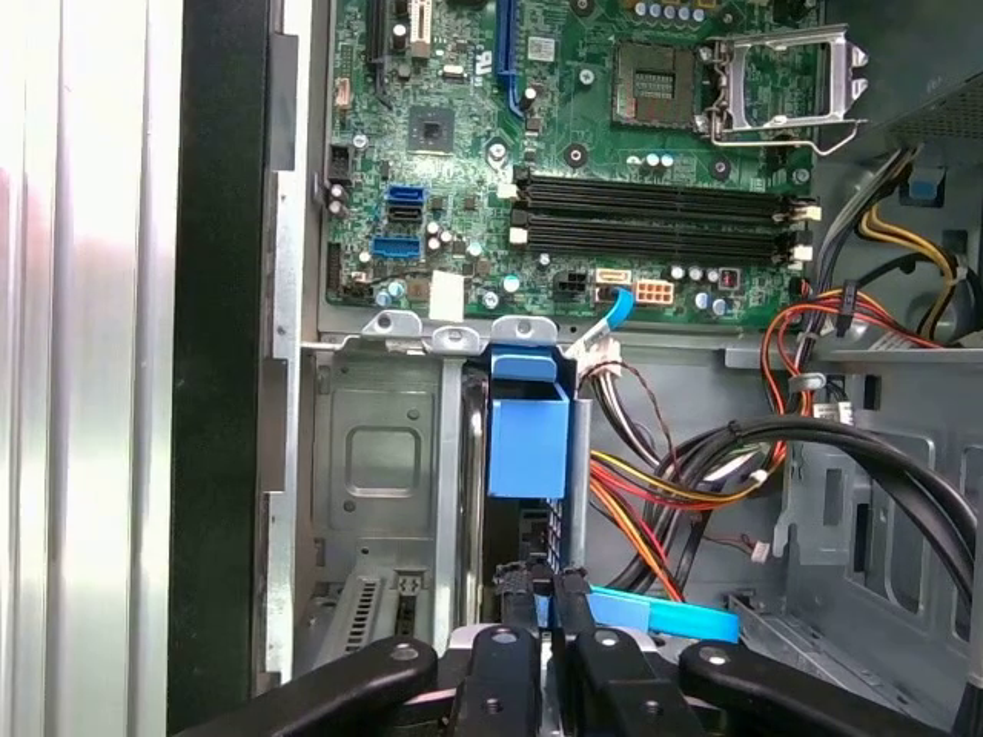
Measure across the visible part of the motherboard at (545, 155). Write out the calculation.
Physical size: about 24.6 cm
Opposite edges: (329, 149), (811, 164)
Size in pixels = sqrt((811 - 329)^2 + (164 - 149)^2) = 482 px
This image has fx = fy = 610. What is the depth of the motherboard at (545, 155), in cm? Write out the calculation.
Depth = focal length * physical size / size in pixels = 610 * 24.6 / 482 = 31.1 cm
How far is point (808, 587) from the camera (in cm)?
30.8
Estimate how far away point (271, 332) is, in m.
0.145
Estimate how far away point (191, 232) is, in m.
0.137
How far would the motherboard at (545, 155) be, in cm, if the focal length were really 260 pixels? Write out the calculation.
Depth = focal length * physical size / size in pixels = 260 * 24.6 / 482 = 13.3 cm
